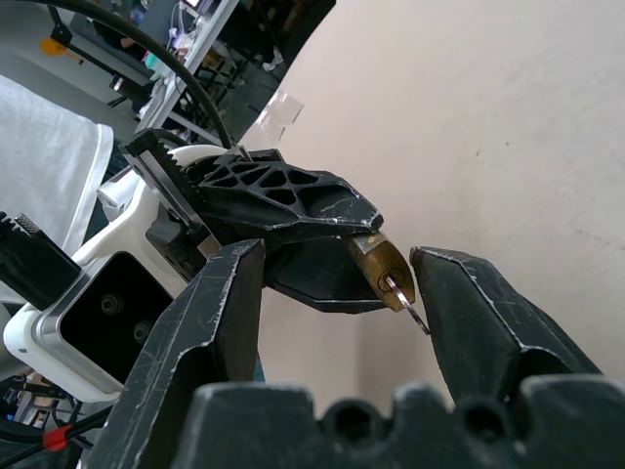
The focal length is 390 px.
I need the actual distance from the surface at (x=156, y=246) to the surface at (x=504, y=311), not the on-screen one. 12.6 cm.
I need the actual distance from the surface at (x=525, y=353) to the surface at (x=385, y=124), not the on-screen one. 27.4 cm.
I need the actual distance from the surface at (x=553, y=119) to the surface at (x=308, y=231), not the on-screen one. 16.6 cm.
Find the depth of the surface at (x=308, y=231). 10.7 cm.
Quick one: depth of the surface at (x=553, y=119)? 19.9 cm.
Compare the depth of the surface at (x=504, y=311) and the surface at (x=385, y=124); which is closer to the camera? The surface at (x=504, y=311).
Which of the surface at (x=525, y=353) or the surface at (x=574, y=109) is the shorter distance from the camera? The surface at (x=525, y=353).
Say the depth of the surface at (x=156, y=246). 15.1 cm.
